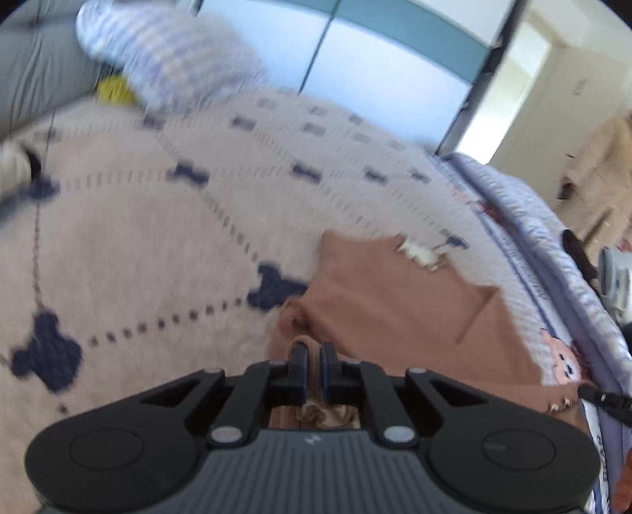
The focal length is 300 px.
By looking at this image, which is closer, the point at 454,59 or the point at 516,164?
the point at 454,59

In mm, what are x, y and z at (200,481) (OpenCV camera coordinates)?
(-21, 38, 44)

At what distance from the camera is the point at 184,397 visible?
0.08 meters

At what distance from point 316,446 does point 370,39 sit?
1.70m

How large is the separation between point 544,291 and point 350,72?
138.8 cm

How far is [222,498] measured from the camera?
40 mm

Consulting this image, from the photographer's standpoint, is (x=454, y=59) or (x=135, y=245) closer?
(x=135, y=245)

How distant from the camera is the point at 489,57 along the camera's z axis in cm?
110.2

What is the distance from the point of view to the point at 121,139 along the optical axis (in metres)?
0.36

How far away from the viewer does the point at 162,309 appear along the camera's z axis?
7.97 inches

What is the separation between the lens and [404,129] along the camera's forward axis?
147.5 centimetres

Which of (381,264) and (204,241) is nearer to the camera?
(204,241)

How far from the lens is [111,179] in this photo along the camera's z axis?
0.939ft

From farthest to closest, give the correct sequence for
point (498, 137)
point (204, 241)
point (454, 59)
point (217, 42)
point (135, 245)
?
point (498, 137) → point (454, 59) → point (217, 42) → point (204, 241) → point (135, 245)

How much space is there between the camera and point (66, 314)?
160 millimetres

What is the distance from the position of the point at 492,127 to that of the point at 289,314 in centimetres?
304.4

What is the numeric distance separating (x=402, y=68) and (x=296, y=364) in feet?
5.54

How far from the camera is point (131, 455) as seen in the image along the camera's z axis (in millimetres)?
46

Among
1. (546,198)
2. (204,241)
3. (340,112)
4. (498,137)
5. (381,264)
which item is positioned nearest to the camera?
(204,241)

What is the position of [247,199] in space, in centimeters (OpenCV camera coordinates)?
(-8.2, -9.8, 35.3)

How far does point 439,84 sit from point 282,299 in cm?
166.9

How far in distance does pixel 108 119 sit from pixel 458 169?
3.978 feet

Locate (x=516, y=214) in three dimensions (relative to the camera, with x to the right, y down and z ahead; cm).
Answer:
(59.3, -18.6, 70.1)
